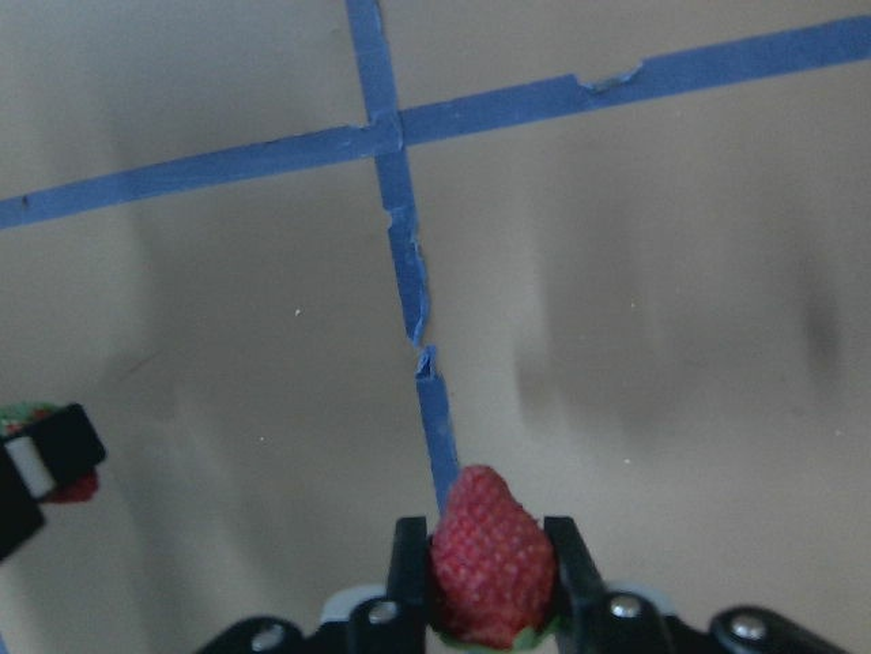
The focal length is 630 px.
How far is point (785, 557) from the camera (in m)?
0.18
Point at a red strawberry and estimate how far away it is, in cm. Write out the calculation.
Position in the image: (491, 552)
Edge pixels: (432, 547), (555, 568)
Apparent span = sqrt((555 - 432)^2 + (568 - 547)^2) = 125 px
Physical span: about 2.7 cm
Depth = focal length * physical span / apparent span = 630 * 2.7 / 125 = 13.6 cm
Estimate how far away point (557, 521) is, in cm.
15.4
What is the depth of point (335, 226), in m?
0.19
